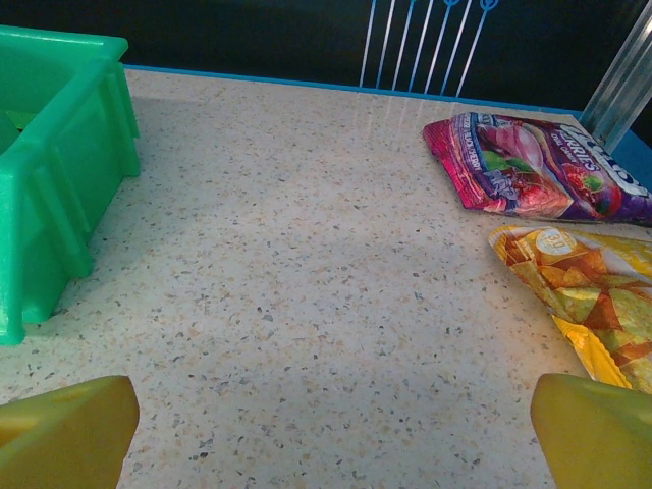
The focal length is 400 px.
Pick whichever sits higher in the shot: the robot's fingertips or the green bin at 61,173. the green bin at 61,173
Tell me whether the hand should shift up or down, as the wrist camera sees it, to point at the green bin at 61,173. up
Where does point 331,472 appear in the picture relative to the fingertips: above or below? below
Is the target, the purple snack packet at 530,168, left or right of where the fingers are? right
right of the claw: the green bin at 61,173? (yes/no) no
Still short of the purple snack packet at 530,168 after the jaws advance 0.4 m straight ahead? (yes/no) no
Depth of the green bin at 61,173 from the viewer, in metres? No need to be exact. 0.17 m
